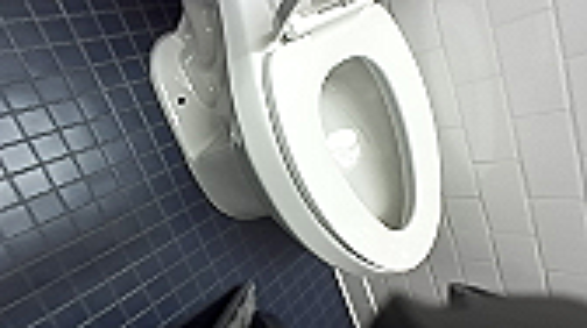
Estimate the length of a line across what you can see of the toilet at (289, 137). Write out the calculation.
Real size ≈ 56.8 cm
Edge pixels: (176, 137), (435, 137)
Size in the image = 435 - 176 = 259 px
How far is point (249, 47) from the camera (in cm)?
38.7
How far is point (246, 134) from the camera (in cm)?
41.2
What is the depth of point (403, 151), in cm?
62.0
